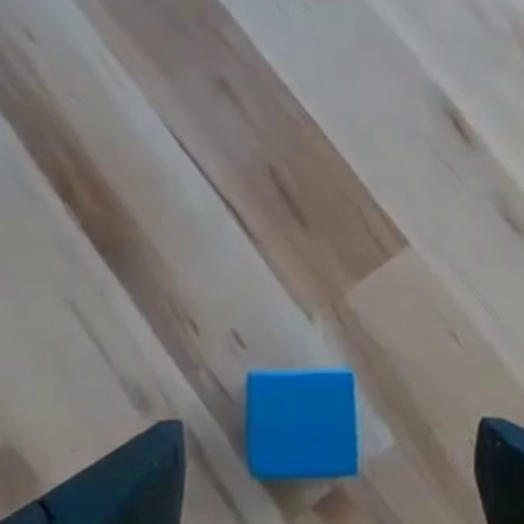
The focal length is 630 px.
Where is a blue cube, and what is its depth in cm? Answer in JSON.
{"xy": [303, 424], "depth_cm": 17.5}
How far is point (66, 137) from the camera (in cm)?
21.9
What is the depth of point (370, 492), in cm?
20.2
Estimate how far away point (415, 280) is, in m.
0.21
